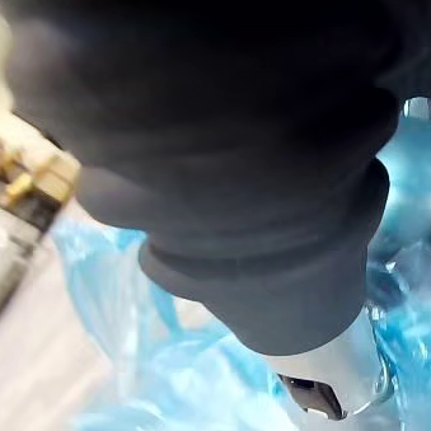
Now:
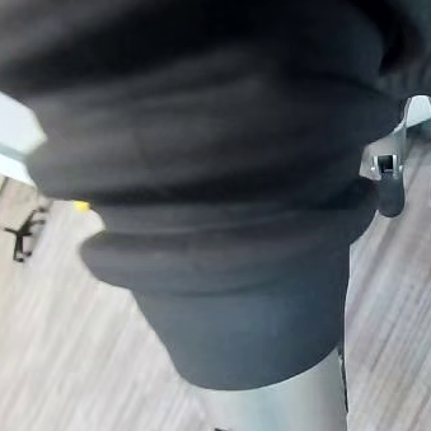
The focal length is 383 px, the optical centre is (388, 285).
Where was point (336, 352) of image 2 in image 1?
on the gripper
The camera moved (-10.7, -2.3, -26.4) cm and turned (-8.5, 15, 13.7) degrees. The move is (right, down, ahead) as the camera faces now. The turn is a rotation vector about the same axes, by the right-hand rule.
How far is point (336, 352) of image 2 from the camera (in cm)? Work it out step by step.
In image 1: it moves with the camera, so can't triangulate
Depth by eye ≈ 7.3 cm
